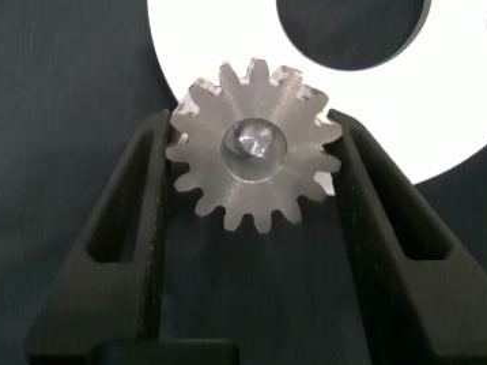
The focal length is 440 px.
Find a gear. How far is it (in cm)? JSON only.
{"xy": [252, 161], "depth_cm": 10.8}
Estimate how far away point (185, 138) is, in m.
0.108
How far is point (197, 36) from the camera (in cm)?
14.3
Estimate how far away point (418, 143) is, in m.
0.145
